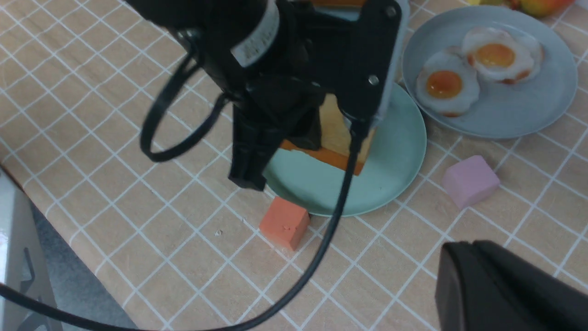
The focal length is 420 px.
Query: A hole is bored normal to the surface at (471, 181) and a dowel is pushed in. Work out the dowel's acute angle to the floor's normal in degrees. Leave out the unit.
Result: 1
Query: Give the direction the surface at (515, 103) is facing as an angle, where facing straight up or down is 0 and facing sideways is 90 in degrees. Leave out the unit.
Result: 2
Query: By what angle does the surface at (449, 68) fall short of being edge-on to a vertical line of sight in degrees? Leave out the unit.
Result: 82
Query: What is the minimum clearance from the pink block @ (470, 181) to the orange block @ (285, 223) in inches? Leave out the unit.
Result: 5.4
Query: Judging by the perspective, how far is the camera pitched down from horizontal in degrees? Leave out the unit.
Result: 62
